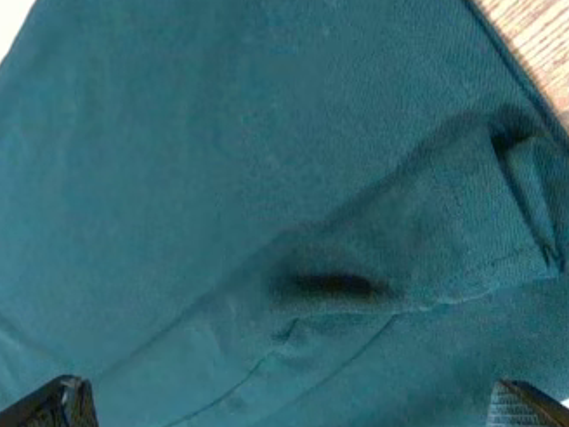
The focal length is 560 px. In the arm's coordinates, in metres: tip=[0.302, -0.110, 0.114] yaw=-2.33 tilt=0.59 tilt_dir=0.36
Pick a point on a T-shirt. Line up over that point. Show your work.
T-shirt: at (264, 217)
Going straight down, the gripper lands at: (476, 240)
Error right in the image ~ -0.093 m
Error up in the image ~ -0.003 m
Image right, in the arm's axes = (cos(yaw), sin(yaw)) = (cos(-2.33), sin(-2.33)) = (-0.688, -0.725)
Image up, in the arm's axes = (-sin(yaw), cos(yaw)) = (0.725, -0.688)
Move = error right * image right + error up * image up = -0.093 * (-0.688, -0.725) + (-0.003) * (0.725, -0.688) = (0.062, 0.069) m
Target = tip + move = (0.302, -0.110) + (0.062, 0.069) = (0.364, -0.041) m
Length of the move = sqrt(0.062**2 + 0.069**2) = 0.093 m
Already lined up (within 0.02 m)? 0.093 >= 0.02, so no
